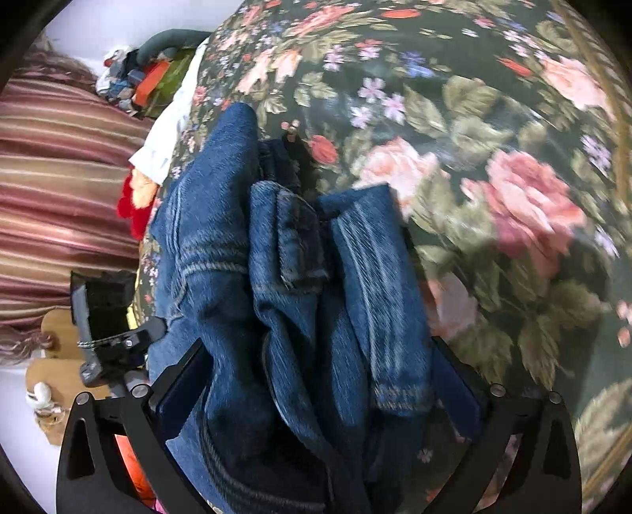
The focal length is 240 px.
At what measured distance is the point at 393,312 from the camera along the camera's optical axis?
0.301 ft

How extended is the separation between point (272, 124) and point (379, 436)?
197 mm

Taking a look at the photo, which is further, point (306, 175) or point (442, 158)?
point (306, 175)

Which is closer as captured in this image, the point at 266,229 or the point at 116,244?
the point at 266,229

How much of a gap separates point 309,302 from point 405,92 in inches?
4.41

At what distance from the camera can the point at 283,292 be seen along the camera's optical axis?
9.1 centimetres

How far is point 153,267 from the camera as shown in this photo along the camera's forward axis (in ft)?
1.242

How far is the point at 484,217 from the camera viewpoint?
0.278 ft

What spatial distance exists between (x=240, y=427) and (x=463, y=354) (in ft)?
0.344

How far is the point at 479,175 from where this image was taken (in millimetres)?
84

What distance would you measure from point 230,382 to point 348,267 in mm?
66

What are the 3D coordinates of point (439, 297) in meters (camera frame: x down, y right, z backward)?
(0.014, 0.056, -0.103)

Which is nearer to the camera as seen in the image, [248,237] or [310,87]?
[248,237]

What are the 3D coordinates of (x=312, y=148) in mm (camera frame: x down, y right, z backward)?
(-72, -4, -136)

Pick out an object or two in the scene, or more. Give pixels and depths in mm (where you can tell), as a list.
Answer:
- red plush toy (134, 202): 513 mm
- jeans (292, 277): 92 mm
- white cloth (170, 131): 465 mm
- floral bedspread (494, 158): 78 mm
- striped curtain (59, 198)

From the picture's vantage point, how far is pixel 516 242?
0.076 m

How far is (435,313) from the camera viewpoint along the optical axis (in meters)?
0.105

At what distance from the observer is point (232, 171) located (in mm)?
97
